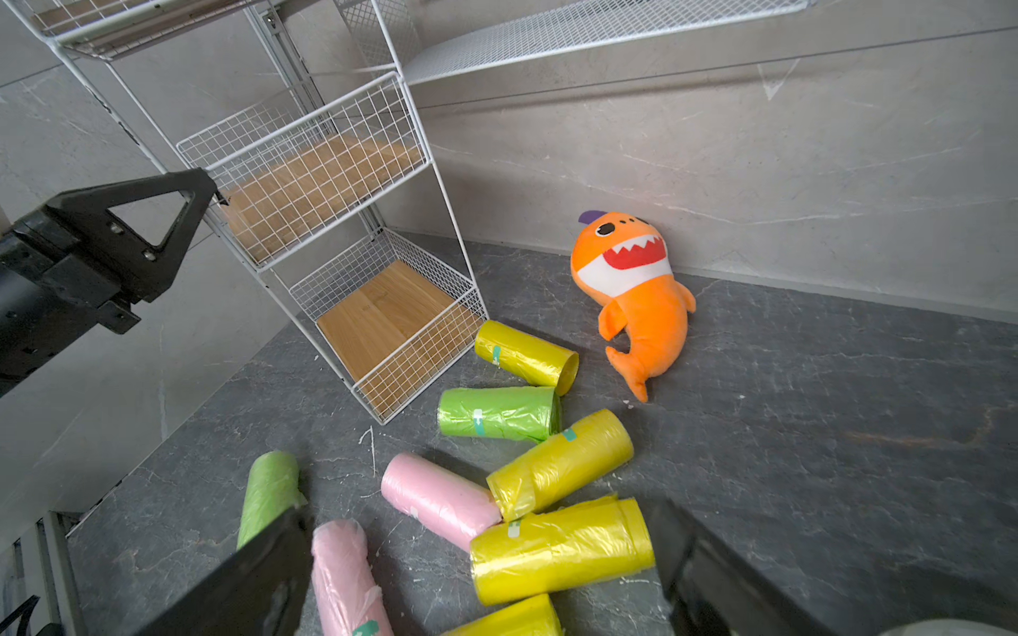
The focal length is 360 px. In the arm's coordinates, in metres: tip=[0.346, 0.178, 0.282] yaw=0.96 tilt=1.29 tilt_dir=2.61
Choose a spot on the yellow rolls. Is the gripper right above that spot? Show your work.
Yellow rolls: at (562, 551)
Where the gripper would land: below the picture
Gap right in the picture ≈ -0.002 m
Gap up in the picture ≈ 0.053 m
Picture right, in the arm's axes = (cos(yaw), sin(yaw)) = (cos(0.96), sin(0.96)) = (0.574, 0.819)
Picture up, in the arm's axes = (-sin(yaw), cos(yaw)) = (-0.819, 0.574)
Move = gap right * picture right + gap up * picture up = -0.002 * (0.574, 0.819) + 0.053 * (-0.819, 0.574) = (-0.045, 0.029) m
New position = tip + move = (0.346, 0.178) + (-0.045, 0.029) = (0.301, 0.207) m
Length of the move = sqrt((-0.045)^2 + 0.029^2) = 0.054 m
Lined up (within 0.02 m)? 0.054 >= 0.02, so no
